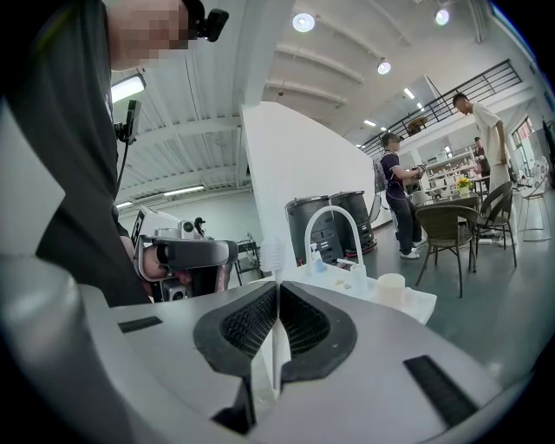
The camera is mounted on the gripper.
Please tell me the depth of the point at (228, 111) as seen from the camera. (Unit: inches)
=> Estimated at 62.3 in.
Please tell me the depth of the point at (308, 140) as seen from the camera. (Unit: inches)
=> Estimated at 103.3 in.
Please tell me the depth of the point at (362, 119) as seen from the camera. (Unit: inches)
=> Estimated at 213.2 in.
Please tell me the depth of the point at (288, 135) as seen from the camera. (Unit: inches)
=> Estimated at 97.4 in.
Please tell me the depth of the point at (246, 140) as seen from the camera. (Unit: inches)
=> Estimated at 52.2 in.
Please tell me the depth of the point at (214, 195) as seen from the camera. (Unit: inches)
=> Estimated at 161.9 in.
